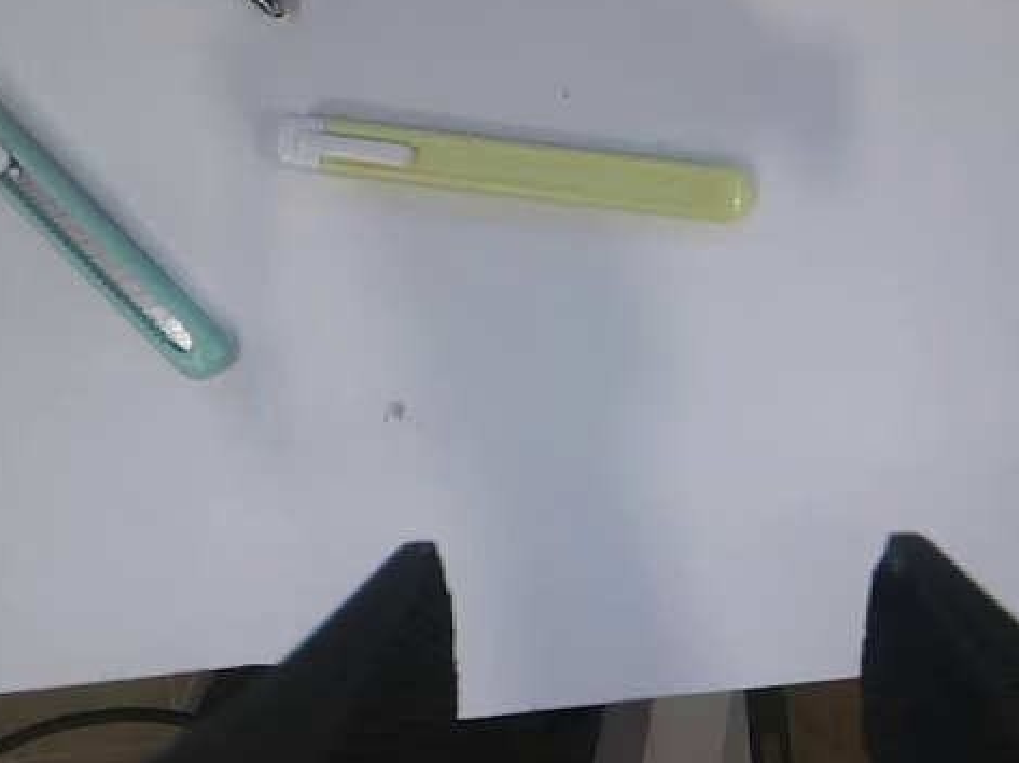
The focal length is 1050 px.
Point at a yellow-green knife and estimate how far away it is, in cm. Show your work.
Position in the image: (524, 173)
Edge pixels: (286, 141), (755, 196)
Apparent size = sqrt((755 - 286)^2 + (196 - 141)^2) = 472 px
Actual size ≈ 12.7 cm
Depth = focal length * actual size / apparent size = 1050 * 12.7 / 472 = 28.3 cm
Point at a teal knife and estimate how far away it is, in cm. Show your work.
Position in the image: (98, 238)
Edge pixels: (62, 252), (105, 210)
Apparent size = sqrt((105 - 62)^2 + (252 - 210)^2) = 60 px
Actual size ≈ 1.7 cm
Depth = focal length * actual size / apparent size = 1050 * 1.7 / 60 = 29.8 cm
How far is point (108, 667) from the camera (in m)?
0.33
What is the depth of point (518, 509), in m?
0.31
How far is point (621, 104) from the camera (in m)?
0.29
